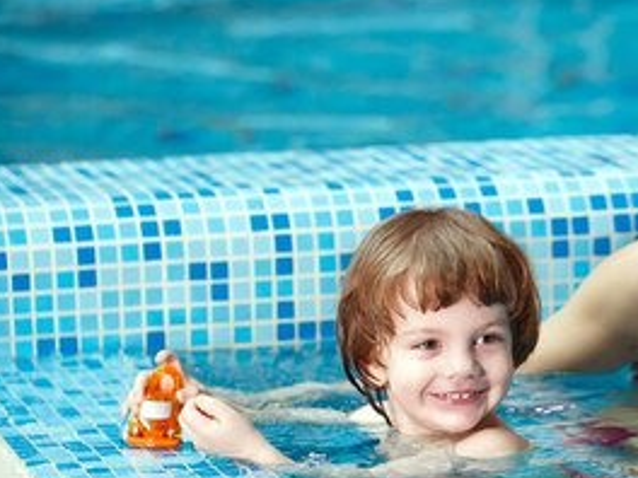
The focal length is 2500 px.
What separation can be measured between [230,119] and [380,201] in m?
3.47

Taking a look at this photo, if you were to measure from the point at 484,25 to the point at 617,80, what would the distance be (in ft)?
5.01

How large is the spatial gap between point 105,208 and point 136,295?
190 millimetres

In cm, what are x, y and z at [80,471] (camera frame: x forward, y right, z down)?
(404, -38, 37)

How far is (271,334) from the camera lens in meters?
5.30

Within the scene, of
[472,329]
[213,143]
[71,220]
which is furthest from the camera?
[213,143]

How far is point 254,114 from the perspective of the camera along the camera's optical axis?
8.83m

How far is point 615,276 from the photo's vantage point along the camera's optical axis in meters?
4.48

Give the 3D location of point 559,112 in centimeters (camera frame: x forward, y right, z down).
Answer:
(876, 84, -45)

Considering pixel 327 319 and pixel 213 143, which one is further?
pixel 213 143

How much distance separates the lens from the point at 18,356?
5076 millimetres

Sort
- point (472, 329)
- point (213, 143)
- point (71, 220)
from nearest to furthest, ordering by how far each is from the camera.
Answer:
1. point (472, 329)
2. point (71, 220)
3. point (213, 143)

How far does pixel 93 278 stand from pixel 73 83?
4351 millimetres

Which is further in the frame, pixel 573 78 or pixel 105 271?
pixel 573 78

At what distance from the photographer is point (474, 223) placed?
157 inches

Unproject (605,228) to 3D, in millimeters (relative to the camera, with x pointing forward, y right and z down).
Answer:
(5393, 619, -24)

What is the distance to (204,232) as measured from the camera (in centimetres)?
522

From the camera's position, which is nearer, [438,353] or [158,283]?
[438,353]

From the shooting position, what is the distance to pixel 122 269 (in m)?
5.17

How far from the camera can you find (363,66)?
386 inches

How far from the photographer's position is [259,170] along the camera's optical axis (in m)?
5.60

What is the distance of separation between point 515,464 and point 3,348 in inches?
54.0

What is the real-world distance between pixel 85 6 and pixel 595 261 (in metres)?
6.37
